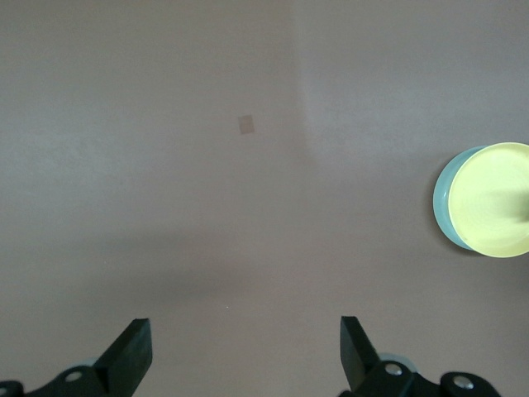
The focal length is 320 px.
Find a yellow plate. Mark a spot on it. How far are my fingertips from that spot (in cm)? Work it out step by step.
Where the fingertips would meet: pixel (246, 323), depth ~ 16.4 cm
Yellow plate: pixel (489, 189), depth ~ 52.9 cm
Ahead = object depth - fingertip depth = 52.9 - 16.4 = 36.5 cm
Right of the fingertips ~ 38.1 cm
Down from the fingertips ~ -8.3 cm
Total distance = sqrt(ahead**2 + right**2 + down**2) = sqrt(36.5**2 + 38.1**2 + (-8.3)**2) = 53.4 cm
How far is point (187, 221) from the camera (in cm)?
55.0
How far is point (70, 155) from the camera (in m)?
0.542
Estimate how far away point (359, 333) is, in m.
0.129
